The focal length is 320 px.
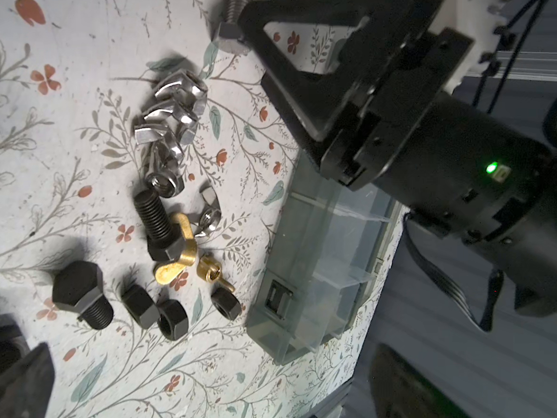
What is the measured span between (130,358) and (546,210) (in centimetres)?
24.9

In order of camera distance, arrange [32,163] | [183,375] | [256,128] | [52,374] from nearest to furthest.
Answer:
[52,374] → [32,163] → [256,128] → [183,375]

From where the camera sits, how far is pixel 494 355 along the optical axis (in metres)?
0.74

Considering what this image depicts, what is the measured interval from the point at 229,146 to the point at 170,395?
207 millimetres

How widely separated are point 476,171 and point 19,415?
19.4cm

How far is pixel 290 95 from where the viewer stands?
15.4 centimetres

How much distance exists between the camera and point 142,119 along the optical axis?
0.551 ft

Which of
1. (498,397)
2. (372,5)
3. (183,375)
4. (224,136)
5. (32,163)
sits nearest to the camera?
(32,163)

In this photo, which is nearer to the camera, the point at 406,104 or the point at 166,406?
the point at 406,104

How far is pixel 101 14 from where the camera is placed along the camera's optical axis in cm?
13.3

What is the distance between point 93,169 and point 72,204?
20 mm

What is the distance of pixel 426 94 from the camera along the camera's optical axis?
151 millimetres

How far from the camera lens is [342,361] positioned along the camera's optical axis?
2.350 ft

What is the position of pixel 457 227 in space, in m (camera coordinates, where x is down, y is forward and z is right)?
(0.007, 0.180, 0.085)

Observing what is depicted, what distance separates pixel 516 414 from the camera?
0.72 meters

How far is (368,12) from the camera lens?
0.15 metres

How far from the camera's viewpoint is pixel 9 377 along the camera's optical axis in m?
0.07

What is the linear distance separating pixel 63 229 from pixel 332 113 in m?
0.14

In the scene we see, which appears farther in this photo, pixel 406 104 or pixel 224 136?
pixel 224 136

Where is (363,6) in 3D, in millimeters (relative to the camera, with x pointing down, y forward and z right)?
(-87, 152, 38)

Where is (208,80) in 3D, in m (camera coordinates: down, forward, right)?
(-0.079, 0.200, -0.046)

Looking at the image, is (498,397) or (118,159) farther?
(498,397)

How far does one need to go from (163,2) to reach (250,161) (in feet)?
0.43
